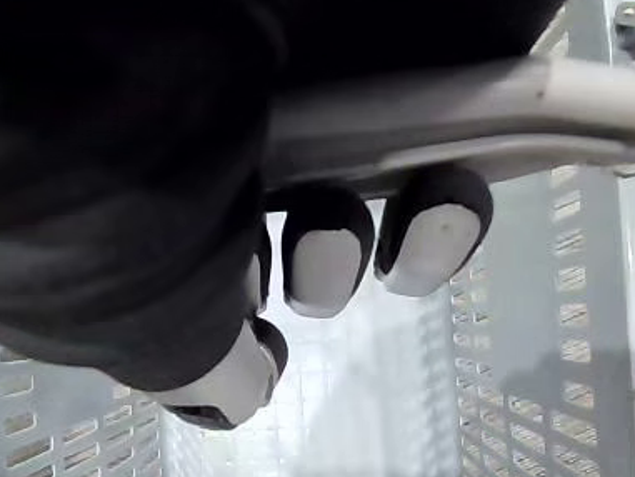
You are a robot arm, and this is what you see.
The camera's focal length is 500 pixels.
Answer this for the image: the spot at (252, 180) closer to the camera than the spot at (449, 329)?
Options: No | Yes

Yes

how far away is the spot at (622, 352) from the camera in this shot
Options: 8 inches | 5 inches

8 inches

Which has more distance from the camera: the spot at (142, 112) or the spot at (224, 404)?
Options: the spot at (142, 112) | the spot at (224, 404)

the spot at (224, 404)

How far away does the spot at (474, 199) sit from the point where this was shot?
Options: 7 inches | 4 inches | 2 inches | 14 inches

4 inches

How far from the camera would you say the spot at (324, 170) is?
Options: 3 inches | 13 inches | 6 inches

3 inches

